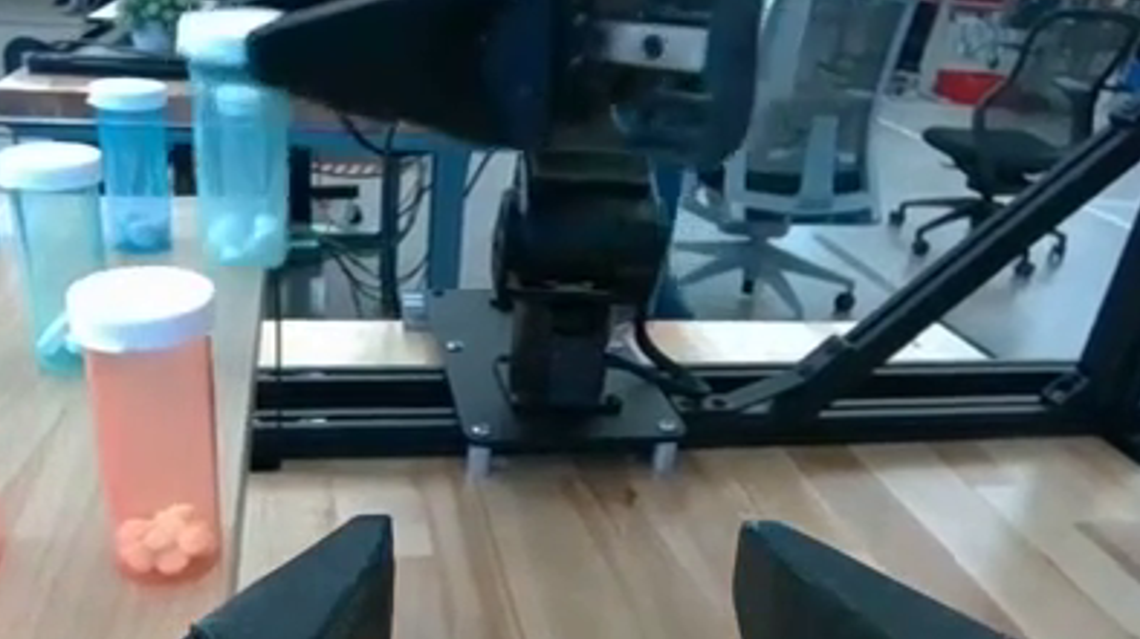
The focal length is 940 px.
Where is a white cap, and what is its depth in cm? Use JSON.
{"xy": [140, 307], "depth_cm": 16.7}
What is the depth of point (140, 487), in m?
0.186
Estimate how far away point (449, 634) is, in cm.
39.7
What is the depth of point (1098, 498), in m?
0.536
